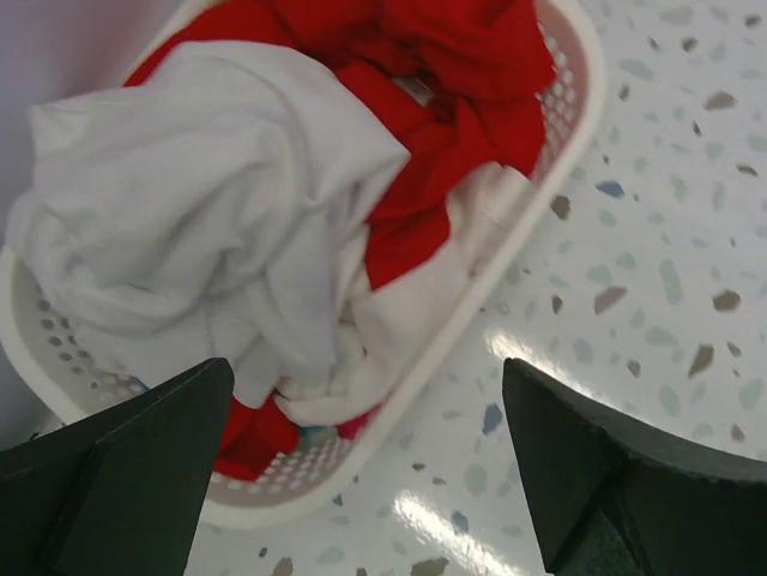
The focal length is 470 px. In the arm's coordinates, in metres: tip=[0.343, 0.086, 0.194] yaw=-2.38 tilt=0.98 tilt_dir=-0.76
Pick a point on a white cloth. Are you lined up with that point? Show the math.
White cloth: at (195, 203)
Going straight down, the gripper lands at: (387, 364)
Offset right in the picture ≈ -0.067 m
Offset up in the picture ≈ 0.062 m
Picture right, in the arm's axes = (cos(yaw), sin(yaw)) = (cos(-2.38), sin(-2.38)) = (-0.724, -0.690)
Picture up, in the arm's axes = (-sin(yaw), cos(yaw)) = (0.690, -0.724)
Move = offset right * picture right + offset up * picture up = -0.067 * (-0.724, -0.690) + 0.062 * (0.690, -0.724) = (0.091, 0.001) m
Target = tip + move = (0.343, 0.086) + (0.091, 0.001) = (0.434, 0.087) m
Distance to move = sqrt(0.091^2 + 0.001^2) = 0.091 m
Lined up (within 0.02 m)? 0.091 >= 0.02, so no
